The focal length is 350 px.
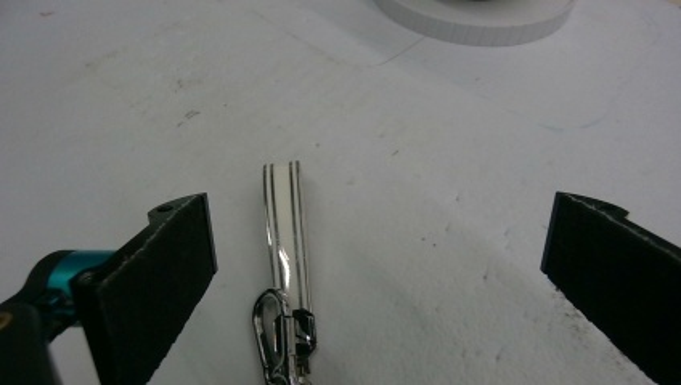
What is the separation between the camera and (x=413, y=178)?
0.187 m

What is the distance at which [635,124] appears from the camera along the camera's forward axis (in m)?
0.209

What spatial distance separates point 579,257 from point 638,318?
1.7 centimetres

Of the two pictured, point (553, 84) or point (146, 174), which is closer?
point (146, 174)

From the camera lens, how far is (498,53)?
24.8cm

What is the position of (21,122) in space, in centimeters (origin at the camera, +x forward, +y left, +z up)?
(21.2, 19.5, 4.2)

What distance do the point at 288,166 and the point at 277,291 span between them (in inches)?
2.29

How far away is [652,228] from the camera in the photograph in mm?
169

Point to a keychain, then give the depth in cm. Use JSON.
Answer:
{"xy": [283, 241], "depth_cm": 15.0}

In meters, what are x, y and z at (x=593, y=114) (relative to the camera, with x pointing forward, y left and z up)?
(0.213, -0.156, 0.048)

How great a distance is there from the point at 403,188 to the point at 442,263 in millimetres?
44

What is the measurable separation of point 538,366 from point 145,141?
22.5cm

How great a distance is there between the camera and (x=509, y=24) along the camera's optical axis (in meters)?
0.245

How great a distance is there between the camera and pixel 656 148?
0.651 ft

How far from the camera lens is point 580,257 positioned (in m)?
0.081

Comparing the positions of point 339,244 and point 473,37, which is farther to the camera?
point 473,37

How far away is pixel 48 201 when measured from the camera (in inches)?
7.08

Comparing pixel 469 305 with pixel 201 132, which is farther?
pixel 201 132
